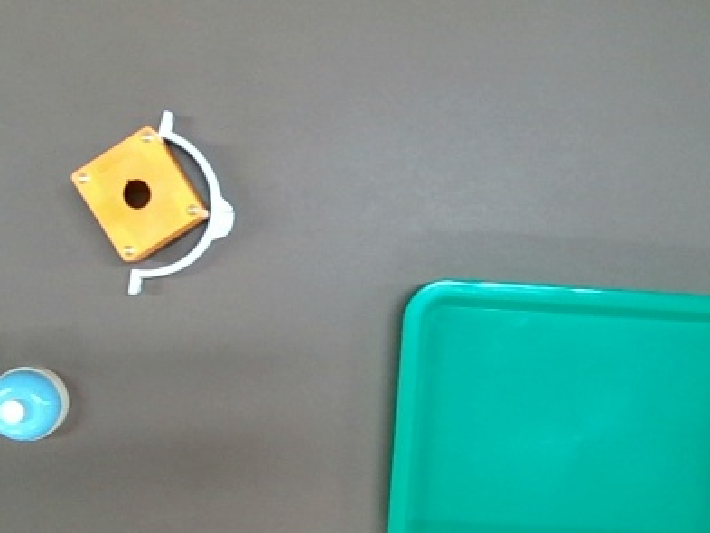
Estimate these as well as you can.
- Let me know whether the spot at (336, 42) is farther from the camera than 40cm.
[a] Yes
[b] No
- a
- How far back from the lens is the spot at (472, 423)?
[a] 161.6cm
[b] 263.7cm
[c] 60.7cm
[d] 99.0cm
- c
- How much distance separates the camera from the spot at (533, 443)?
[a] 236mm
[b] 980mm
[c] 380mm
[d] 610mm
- d
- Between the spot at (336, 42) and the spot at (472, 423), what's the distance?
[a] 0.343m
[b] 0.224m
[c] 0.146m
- a
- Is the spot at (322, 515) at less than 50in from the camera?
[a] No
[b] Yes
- b
